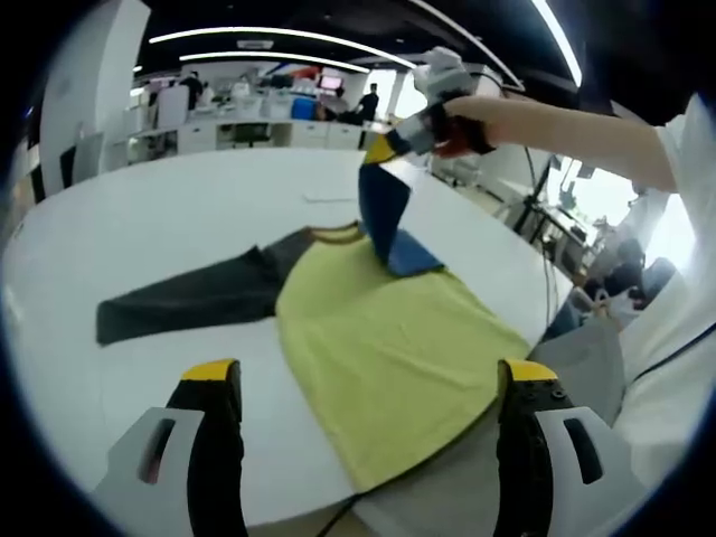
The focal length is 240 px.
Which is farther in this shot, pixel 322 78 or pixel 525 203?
pixel 322 78

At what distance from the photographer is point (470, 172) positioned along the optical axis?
3214 millimetres

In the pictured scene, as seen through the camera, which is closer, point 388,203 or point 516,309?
point 388,203

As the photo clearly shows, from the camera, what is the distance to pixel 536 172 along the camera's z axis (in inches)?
145.35

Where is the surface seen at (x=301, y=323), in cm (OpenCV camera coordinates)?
(-8.6, 8.0, 29.5)

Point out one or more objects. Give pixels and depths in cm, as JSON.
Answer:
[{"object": "blue sleeve", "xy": [386, 218], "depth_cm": 35.2}, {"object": "dark grey sleeve", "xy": [186, 300], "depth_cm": 26.4}, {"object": "shirt", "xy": [380, 336], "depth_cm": 31.3}, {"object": "brown-trimmed collar", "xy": [332, 233], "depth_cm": 48.5}, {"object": "big white table", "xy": [168, 213], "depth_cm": 40.8}]

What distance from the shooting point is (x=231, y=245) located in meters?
0.382

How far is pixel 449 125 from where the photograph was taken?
0.248m

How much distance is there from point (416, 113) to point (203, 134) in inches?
90.91

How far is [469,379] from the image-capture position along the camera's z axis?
0.280 meters

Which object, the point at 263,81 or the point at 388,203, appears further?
the point at 263,81

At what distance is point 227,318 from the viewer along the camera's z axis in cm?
26.9

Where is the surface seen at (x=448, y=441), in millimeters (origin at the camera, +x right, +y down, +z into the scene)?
(94, 208, 206)

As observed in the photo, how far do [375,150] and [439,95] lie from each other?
0.111 metres

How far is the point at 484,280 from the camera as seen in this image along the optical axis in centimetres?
48.8

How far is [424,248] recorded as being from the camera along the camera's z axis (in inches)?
20.09

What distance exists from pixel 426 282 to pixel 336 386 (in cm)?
25.8

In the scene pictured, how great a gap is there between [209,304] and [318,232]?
0.861 feet
